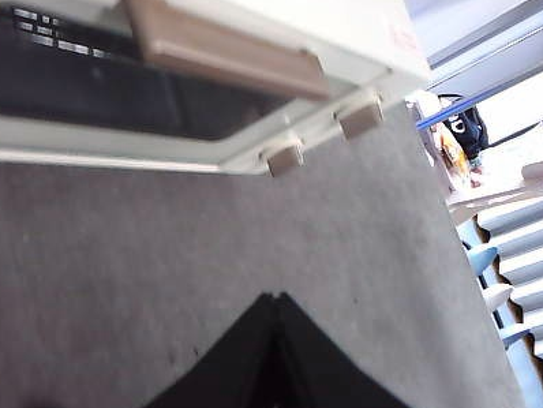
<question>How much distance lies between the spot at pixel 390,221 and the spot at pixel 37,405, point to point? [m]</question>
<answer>About 0.526 m.</answer>
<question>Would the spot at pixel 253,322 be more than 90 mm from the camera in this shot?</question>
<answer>yes</answer>
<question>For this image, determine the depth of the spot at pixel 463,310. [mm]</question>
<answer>Roughly 853 mm from the viewpoint.</answer>
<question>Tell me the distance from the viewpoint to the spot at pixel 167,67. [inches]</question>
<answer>About 9.7 in.</answer>
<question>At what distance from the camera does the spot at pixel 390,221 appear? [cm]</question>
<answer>About 78.4 cm.</answer>
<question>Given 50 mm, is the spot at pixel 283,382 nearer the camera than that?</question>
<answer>no</answer>
